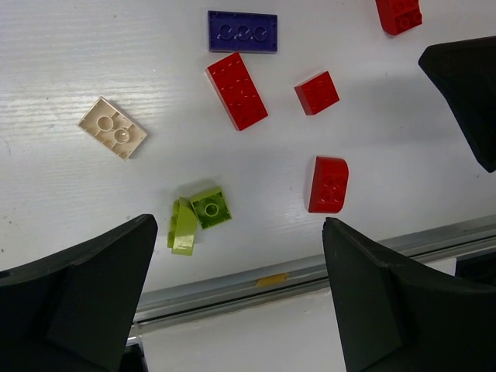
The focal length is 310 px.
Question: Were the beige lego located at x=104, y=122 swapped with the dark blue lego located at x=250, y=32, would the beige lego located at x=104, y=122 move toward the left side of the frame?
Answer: no

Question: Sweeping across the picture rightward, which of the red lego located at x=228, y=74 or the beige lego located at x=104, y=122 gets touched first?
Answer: the beige lego

